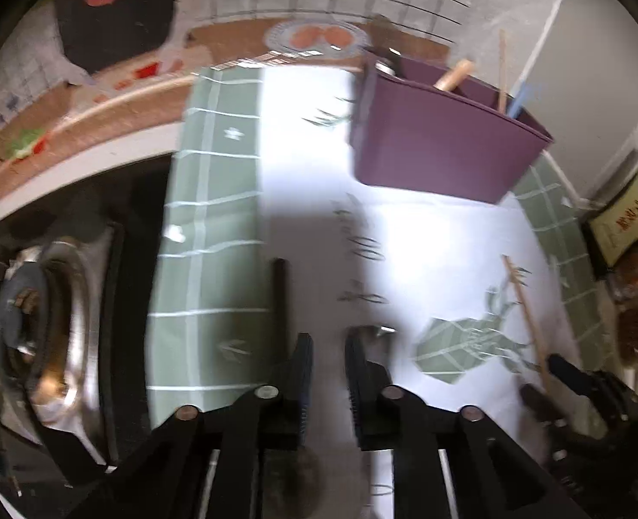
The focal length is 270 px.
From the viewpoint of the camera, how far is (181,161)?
0.197 metres

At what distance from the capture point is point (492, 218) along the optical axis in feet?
0.761

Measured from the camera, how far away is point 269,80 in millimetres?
232

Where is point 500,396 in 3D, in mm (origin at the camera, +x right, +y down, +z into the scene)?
(139, 104, 147)

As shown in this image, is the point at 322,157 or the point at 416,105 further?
the point at 322,157

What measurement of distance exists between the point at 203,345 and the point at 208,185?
0.128 metres

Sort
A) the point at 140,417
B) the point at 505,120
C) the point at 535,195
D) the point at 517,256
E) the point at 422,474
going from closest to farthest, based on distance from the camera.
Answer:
the point at 422,474 < the point at 140,417 < the point at 505,120 < the point at 517,256 < the point at 535,195

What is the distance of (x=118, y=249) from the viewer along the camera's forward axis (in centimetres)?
16.8

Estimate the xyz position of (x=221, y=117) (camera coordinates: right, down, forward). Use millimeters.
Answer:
(-95, -137, 216)

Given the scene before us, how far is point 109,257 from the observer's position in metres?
0.158

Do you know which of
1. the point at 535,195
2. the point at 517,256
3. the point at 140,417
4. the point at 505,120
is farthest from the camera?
the point at 535,195

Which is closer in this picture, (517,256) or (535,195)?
(517,256)

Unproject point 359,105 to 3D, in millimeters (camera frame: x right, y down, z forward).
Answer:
(33, -130, 195)

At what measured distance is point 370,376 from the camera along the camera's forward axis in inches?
3.39

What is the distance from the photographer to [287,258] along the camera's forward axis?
7.22 inches

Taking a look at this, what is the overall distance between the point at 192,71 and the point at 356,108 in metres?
0.193

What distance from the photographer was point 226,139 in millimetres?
215

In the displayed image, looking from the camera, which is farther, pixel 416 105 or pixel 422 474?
pixel 416 105

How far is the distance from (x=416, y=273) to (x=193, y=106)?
0.832 ft

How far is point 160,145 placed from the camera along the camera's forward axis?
237 mm

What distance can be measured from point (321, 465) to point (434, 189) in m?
0.242

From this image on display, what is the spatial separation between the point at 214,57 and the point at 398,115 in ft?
0.714

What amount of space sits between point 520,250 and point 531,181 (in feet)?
0.376
